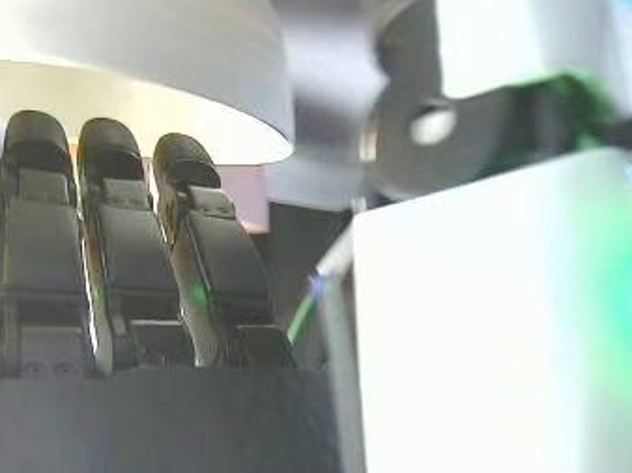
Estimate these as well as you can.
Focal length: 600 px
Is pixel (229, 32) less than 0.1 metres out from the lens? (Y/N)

N

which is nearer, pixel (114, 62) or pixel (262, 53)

Pixel (114, 62) is nearer.

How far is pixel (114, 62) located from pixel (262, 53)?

0.046 metres

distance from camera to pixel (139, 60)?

Somewhere near 0.141 metres.

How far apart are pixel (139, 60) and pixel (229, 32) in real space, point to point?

Best guess: 0.028 metres.

